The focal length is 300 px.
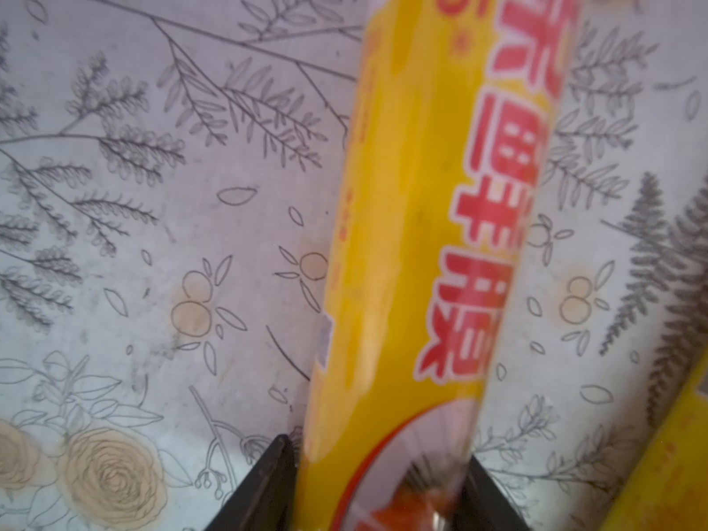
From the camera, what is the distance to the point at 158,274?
0.304ft

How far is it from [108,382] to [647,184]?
0.553ft

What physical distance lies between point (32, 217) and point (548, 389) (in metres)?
0.161

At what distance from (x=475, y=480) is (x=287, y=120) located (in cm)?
9.8

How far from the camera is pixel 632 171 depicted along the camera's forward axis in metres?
0.075

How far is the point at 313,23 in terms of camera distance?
79mm

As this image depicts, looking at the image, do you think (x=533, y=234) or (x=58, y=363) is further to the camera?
(x=58, y=363)

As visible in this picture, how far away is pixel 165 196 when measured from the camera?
8.9 centimetres

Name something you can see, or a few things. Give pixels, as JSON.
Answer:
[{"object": "outer roll", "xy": [434, 230]}]

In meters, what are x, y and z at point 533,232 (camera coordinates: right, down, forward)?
(0.049, -0.008, 0.079)

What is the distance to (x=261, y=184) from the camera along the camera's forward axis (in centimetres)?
8.6

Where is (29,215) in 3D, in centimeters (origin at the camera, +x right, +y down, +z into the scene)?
(-9.6, -1.4, 9.4)

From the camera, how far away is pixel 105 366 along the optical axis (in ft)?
0.325

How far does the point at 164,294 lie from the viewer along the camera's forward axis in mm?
93

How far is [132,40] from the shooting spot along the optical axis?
0.084m
